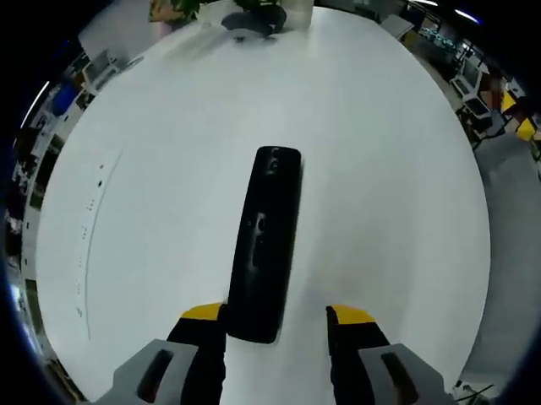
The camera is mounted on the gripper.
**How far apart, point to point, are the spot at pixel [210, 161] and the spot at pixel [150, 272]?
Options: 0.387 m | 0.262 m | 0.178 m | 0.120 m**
0.120 m

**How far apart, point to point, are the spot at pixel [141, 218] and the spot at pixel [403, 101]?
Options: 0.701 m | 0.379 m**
0.379 m

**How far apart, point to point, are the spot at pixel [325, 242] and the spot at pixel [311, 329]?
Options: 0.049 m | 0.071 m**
0.071 m

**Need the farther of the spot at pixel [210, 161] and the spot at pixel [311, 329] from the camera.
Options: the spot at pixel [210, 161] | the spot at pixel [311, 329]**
the spot at pixel [210, 161]

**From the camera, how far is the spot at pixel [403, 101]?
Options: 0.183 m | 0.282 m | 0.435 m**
0.183 m

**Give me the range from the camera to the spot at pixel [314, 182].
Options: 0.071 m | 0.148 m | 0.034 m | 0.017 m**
0.148 m

